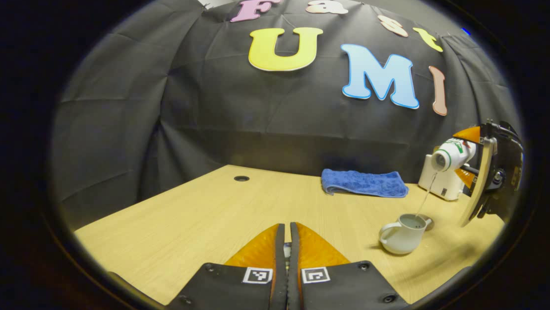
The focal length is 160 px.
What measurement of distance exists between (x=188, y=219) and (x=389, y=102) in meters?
0.84

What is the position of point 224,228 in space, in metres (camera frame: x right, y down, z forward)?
(-0.103, 0.166, 0.276)

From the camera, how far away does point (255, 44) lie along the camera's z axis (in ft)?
1.90

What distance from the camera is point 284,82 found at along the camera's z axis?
608 millimetres

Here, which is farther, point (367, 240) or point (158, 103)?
point (158, 103)

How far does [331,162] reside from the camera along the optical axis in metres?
0.65

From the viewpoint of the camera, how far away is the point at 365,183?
0.51 meters

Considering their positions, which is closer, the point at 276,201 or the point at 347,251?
the point at 347,251

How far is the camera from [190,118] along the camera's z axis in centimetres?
66.5

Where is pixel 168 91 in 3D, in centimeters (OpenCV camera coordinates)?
(-56.9, -38.0, 63.6)

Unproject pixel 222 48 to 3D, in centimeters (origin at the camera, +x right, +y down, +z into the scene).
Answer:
(-26.8, -59.4, 58.7)

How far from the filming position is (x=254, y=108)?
2.115 ft

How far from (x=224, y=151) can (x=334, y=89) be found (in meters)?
0.59

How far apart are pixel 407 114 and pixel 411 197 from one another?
41.9 cm

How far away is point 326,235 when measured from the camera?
0.28 meters

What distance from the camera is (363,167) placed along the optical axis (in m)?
0.62

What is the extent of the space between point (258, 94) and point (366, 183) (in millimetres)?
594

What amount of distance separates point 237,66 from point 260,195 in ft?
2.04

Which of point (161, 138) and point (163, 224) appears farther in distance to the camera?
point (161, 138)

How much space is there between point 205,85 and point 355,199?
81.1cm

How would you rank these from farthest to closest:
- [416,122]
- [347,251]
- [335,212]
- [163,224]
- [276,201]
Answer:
[416,122] → [276,201] → [335,212] → [163,224] → [347,251]

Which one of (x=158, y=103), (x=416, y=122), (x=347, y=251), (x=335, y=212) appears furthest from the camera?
(x=158, y=103)

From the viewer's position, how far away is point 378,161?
1.944ft
